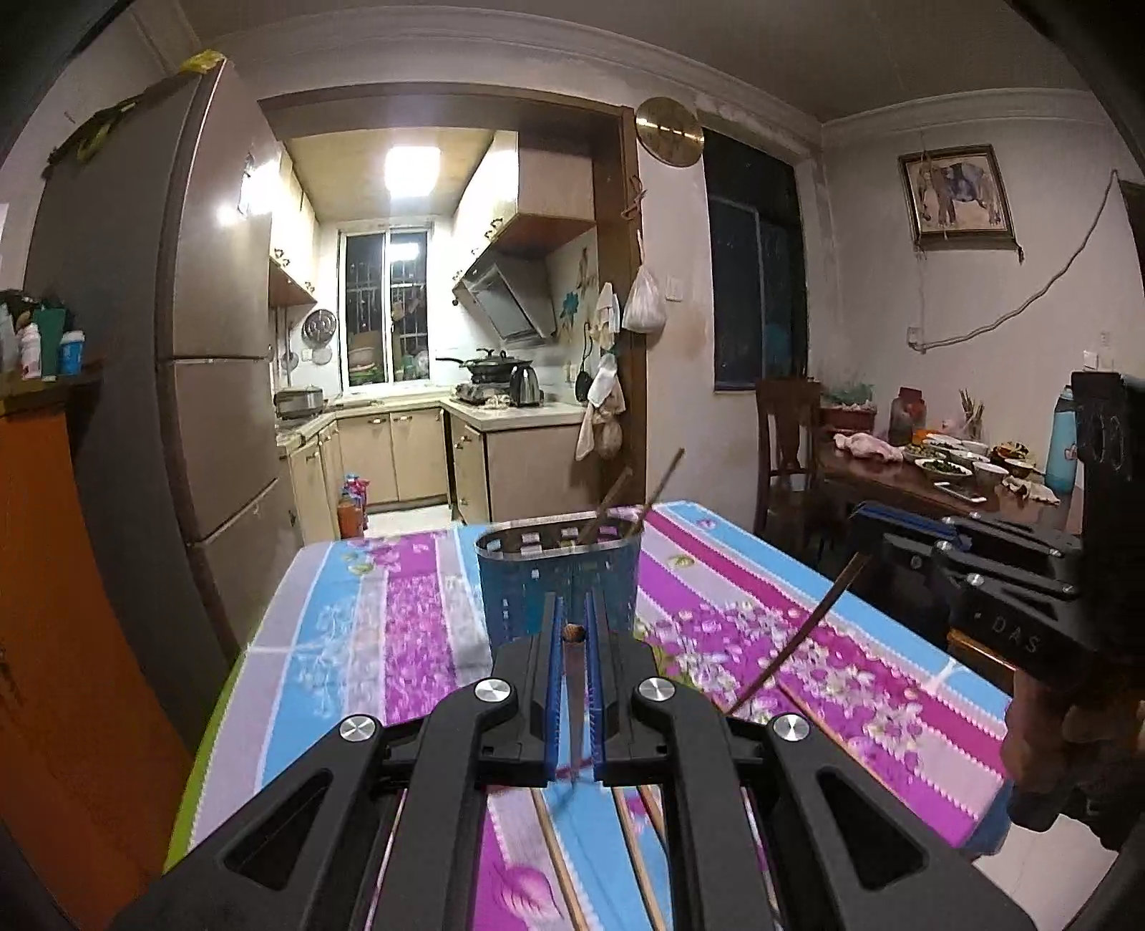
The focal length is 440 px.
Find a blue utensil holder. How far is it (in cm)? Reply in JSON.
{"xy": [527, 561], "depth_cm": 35.7}
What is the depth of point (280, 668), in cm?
37.8
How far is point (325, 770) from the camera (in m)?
0.053
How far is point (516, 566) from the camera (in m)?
0.357
